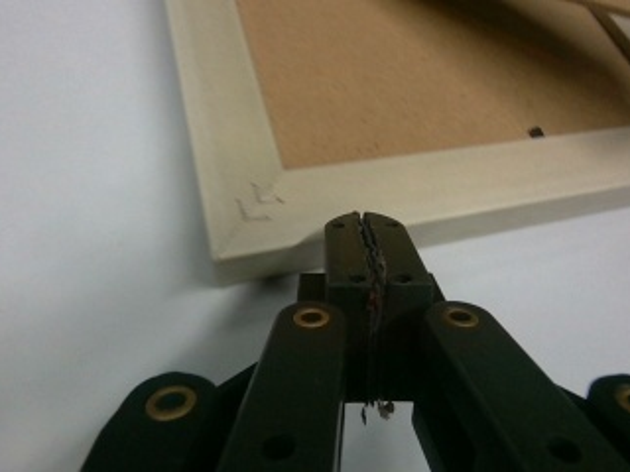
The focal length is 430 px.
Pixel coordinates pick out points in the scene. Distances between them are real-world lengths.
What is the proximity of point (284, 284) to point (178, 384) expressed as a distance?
0.069 meters

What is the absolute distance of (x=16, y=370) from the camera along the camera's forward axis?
11.5cm

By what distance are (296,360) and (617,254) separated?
159 mm

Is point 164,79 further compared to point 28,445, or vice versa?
point 164,79

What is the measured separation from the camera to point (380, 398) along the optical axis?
0.269 ft

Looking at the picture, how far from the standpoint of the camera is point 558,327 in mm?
143

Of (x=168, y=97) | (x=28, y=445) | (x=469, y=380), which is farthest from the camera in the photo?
(x=168, y=97)

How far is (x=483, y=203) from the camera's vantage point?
0.140m

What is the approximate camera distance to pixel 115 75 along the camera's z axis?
168 millimetres

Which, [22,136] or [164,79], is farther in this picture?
[164,79]

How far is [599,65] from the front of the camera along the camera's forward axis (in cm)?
20.7

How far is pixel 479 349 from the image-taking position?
2.51 inches

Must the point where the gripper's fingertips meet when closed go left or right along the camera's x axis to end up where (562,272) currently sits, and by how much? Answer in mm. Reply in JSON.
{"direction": "right", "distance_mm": 80}

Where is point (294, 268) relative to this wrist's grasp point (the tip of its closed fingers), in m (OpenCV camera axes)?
(-0.017, 0.002, 0.017)

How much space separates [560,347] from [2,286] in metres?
0.174

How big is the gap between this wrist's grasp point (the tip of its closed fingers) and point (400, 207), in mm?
28

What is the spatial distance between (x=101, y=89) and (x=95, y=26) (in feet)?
0.115

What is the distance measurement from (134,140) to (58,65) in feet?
0.151

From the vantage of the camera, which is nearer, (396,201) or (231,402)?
(231,402)

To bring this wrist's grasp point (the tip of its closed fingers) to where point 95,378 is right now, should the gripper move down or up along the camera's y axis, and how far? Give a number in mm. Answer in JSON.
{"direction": "down", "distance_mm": 31}

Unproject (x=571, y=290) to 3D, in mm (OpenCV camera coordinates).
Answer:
(93, 20, 152)

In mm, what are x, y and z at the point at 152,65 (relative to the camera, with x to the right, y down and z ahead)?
(-66, -69, 173)

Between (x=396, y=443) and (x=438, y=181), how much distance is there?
0.267ft

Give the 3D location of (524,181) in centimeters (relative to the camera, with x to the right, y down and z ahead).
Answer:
(7.6, -2.0, 15.3)

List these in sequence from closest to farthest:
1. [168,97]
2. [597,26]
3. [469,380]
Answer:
[469,380] < [168,97] < [597,26]

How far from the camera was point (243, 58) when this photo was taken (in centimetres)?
16.6

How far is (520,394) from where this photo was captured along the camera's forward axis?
54 millimetres
